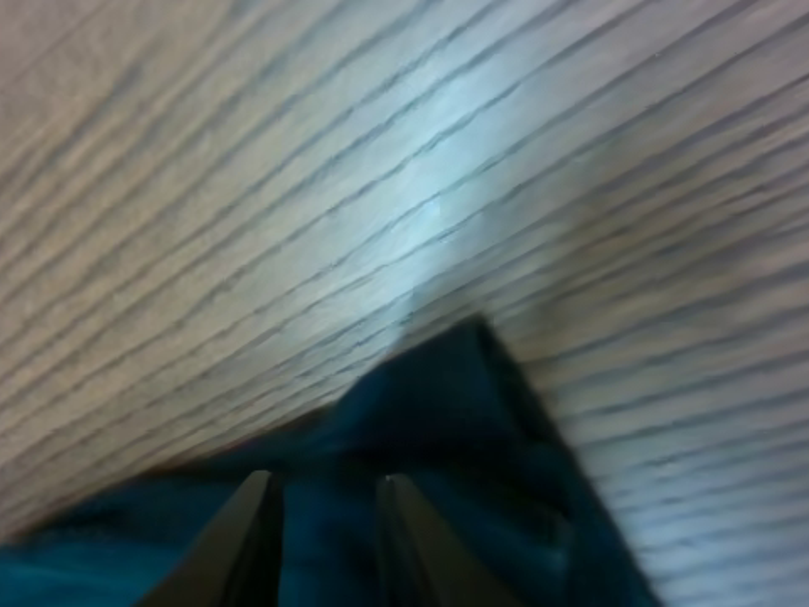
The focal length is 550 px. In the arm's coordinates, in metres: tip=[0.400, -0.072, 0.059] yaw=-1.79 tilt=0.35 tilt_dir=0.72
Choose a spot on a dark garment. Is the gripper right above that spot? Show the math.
Dark garment: pixel (439, 420)
Spot straight below the gripper: (391, 379)
Error right in the image: about 0.014 m
Error up in the image: about -0.009 m
Image right, in the arm's axes = (cos(yaw), sin(yaw)) = (cos(-1.79), sin(-1.79)) = (-0.217, -0.976)
Image up, in the arm's axes = (-sin(yaw), cos(yaw)) = (0.976, -0.217)
Move = error right * image right + error up * image up = 0.014 * (-0.217, -0.976) + (-0.009) * (0.976, -0.217) = (-0.012, -0.012) m
New position = tip + move = (0.400, -0.072) + (-0.012, -0.012) = (0.388, -0.084) m
Distance to move = sqrt((-0.012)^2 + (-0.012)^2) = 0.017 m
Lined up (within 0.02 m)? 0.017 < 0.02, so yes
